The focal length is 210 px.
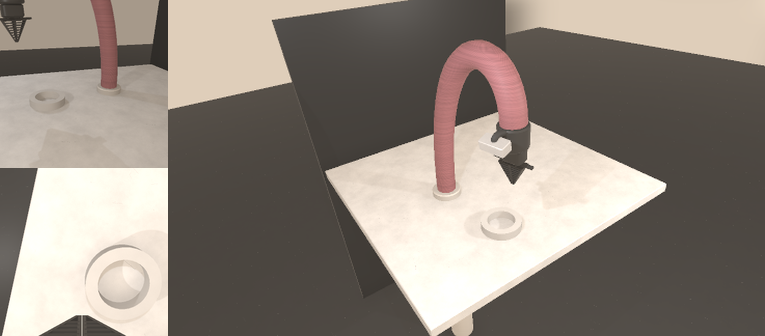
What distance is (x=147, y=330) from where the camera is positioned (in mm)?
348

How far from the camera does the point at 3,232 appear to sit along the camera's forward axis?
0.994 meters

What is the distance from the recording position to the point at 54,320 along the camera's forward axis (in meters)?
0.337

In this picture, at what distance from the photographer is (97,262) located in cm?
29.6

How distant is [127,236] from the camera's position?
0.315m

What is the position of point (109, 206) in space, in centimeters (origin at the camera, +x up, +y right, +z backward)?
(6.5, 3.7, -30.6)

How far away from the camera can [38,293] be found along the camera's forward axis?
32.7cm

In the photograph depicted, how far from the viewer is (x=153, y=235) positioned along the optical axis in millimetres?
316

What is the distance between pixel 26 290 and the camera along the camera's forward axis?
0.326m

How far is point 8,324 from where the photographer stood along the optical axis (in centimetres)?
33.6
